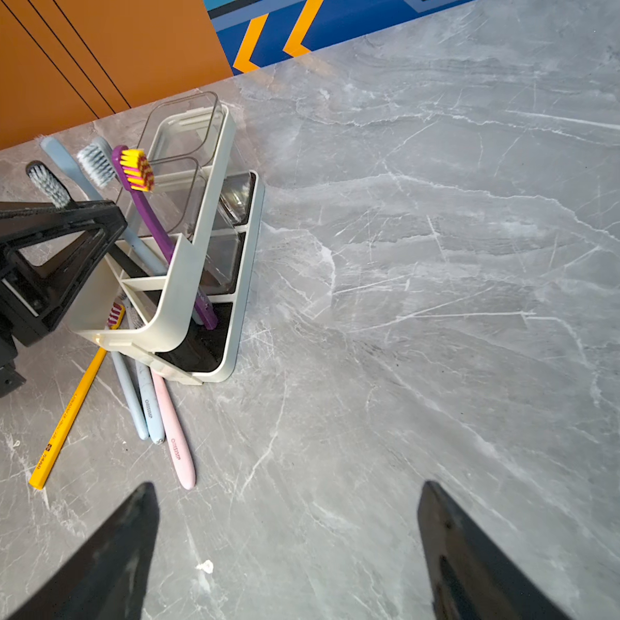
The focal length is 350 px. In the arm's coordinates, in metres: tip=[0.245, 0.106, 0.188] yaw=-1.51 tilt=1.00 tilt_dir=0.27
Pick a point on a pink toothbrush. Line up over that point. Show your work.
Pink toothbrush: pixel (175, 435)
Going straight down, the gripper lands at: (370, 505)
Offset right in the image ≈ -0.160 m
Offset up in the image ≈ 0.049 m
Image right, in the arm's axes = (cos(yaw), sin(yaw)) = (cos(-1.51), sin(-1.51)) = (0.061, -0.998)
Image up, in the arm's axes = (-sin(yaw), cos(yaw)) = (0.998, 0.061)
Move = offset right × image right + offset up × image up = -0.160 × (0.061, -0.998) + 0.049 × (0.998, 0.061) = (0.039, 0.163) m
Target = tip + move = (0.245, 0.106) + (0.039, 0.163) = (0.284, 0.269) m
Length of the move = √(0.039² + 0.163²) = 0.168 m
Lined up before moving (within 0.02 m)? 0.168 ≥ 0.02, so no
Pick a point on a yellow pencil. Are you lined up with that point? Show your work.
Yellow pencil: pixel (71, 408)
Going straight down, the gripper lands at: (370, 505)
Offset right in the image ≈ -0.292 m
Offset up in the image ≈ 0.080 m
Image right, in the arm's axes = (cos(yaw), sin(yaw)) = (cos(-1.51), sin(-1.51)) = (0.061, -0.998)
Image up, in the arm's axes = (-sin(yaw), cos(yaw)) = (0.998, 0.061)
Move = offset right × image right + offset up × image up = -0.292 × (0.061, -0.998) + 0.080 × (0.998, 0.061) = (0.062, 0.296) m
Target = tip + move = (0.245, 0.106) + (0.062, 0.296) = (0.307, 0.402) m
Length of the move = √(0.062² + 0.296²) = 0.302 m
Lined up (within 0.02 m)? 0.302 ≥ 0.02, so no
